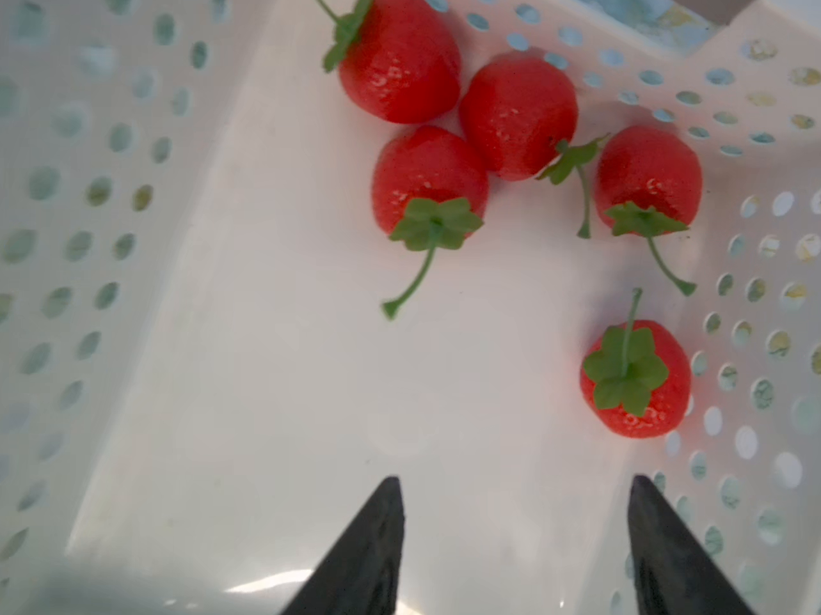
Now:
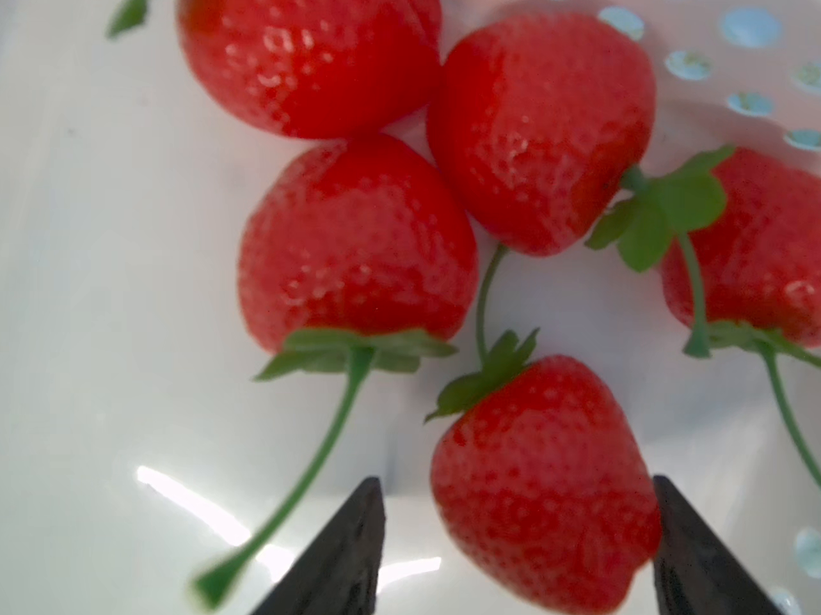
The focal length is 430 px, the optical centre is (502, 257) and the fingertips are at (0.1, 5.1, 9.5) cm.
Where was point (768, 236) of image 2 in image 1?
[640, 161]
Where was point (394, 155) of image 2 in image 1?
[442, 131]
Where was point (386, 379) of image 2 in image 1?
[444, 253]
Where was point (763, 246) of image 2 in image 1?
[637, 166]
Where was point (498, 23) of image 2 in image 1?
[493, 63]
